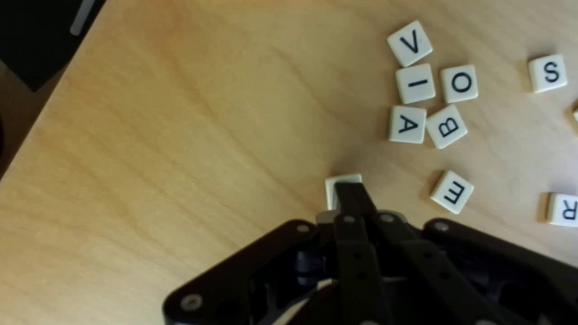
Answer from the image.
The spot at pixel <557, 18> and the spot at pixel <440, 280>: which one is nearer to the camera?
=> The nearer one is the spot at pixel <440, 280>.
How far from the camera would you say the spot at pixel <354, 85> is (inches)? No need to be exact.
=> Roughly 7 inches.
Along the viewing direction, how far away is the spot at pixel <100, 203> (inches)? No need to be exact.
=> 6 inches, roughly.
